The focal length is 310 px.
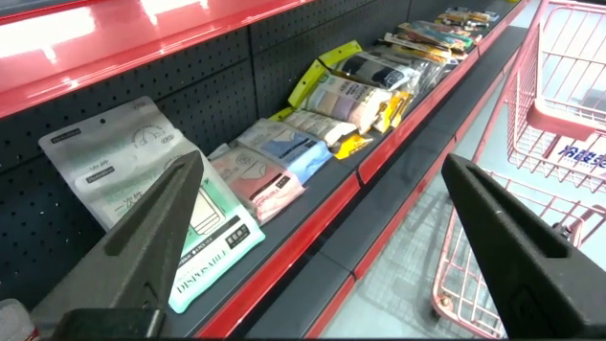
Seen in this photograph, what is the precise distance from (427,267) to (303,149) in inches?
27.46

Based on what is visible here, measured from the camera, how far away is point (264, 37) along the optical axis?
2.378 feet

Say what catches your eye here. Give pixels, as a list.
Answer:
- cart (560, 104)

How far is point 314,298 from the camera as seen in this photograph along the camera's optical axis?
2.873 feet

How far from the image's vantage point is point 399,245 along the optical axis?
3.702ft

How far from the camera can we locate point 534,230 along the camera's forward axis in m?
0.091

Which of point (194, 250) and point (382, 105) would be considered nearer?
point (194, 250)

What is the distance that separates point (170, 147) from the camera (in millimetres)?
545

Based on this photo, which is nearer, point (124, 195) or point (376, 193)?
point (124, 195)

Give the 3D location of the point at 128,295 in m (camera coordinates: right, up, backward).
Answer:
(-0.042, -0.030, -0.075)

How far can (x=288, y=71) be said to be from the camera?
83.0 cm

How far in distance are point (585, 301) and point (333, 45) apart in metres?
0.945

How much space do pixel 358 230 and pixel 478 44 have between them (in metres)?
0.819

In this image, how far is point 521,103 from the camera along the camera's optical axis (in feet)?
2.073

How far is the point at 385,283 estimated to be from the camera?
40.35 inches

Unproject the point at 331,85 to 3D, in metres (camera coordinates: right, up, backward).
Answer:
(0.073, 0.214, -0.807)

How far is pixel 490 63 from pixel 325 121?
1.657 metres

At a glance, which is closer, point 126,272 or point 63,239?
point 126,272
